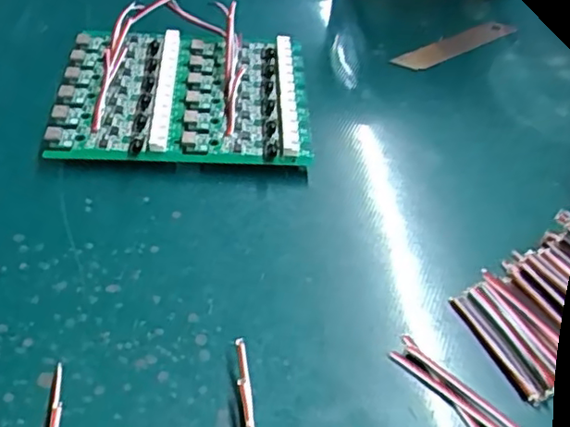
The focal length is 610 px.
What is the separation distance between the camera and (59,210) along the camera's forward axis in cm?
27.0

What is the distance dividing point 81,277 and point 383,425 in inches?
5.16

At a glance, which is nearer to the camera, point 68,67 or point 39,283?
point 39,283

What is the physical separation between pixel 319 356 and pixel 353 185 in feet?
0.30

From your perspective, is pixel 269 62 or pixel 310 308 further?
pixel 269 62

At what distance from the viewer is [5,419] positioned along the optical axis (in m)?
0.21

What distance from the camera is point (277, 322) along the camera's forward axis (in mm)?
240

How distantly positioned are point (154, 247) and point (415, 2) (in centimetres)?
26.9

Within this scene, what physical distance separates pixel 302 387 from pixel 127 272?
8.6 centimetres

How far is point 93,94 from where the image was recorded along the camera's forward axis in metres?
0.31

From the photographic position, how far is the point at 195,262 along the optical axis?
25.7cm

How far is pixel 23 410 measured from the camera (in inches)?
8.23

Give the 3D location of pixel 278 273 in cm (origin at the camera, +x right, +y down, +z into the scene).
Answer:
(-0.3, 2.5, 25.7)

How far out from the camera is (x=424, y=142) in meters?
0.32

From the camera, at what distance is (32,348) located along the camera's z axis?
0.23 m

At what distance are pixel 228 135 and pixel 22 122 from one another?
10.1 centimetres

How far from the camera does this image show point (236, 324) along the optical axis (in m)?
0.24

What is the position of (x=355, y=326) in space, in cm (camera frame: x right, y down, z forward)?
(2.8, 4.5, 24.1)

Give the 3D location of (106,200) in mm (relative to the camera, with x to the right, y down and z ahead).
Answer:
(-81, -6, 275)

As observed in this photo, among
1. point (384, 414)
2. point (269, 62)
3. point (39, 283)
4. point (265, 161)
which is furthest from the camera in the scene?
point (269, 62)

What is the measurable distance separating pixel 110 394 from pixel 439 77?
0.25 metres

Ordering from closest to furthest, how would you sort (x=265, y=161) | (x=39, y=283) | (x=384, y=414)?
(x=384, y=414)
(x=39, y=283)
(x=265, y=161)

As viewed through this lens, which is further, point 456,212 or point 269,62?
point 269,62
